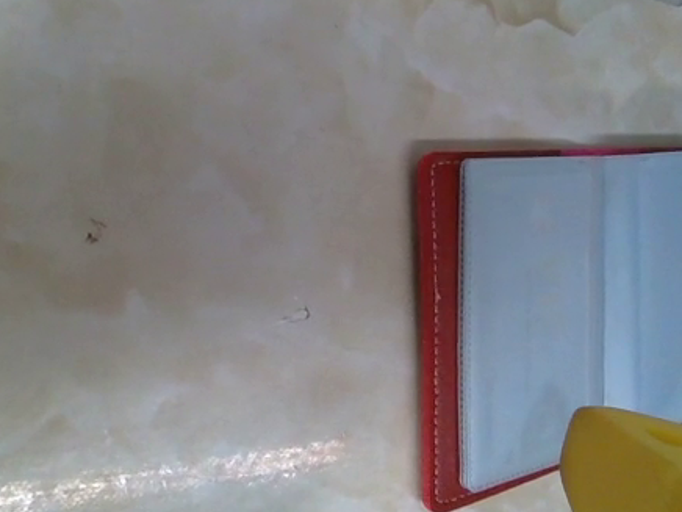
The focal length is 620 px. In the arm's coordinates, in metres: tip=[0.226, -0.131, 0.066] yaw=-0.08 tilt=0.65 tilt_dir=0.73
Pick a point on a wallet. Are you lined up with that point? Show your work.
Wallet: pixel (582, 274)
Going straight down, the gripper lands at: (145, 357)
Error right in the picture ≈ 0.139 m
Error up in the picture ≈ 0.014 m
Picture right, in the arm's axes = (cos(yaw), sin(yaw)) = (cos(-0.08), sin(-0.08)) = (0.997, -0.080)
Picture up, in the arm's axes = (-sin(yaw), cos(yaw)) = (0.080, 0.997)
Move = error right × picture right + error up × picture up = 0.139 × (0.997, -0.080) + 0.014 × (0.080, 0.997) = (0.140, 0.003) m
Goal = tip + move = (0.226, -0.131) + (0.140, 0.003) = (0.366, -0.128) m
Distance to move = √(0.140² + 0.003²) = 0.140 m
Lined up (within 0.02 m)? 0.140 ≥ 0.02, so no
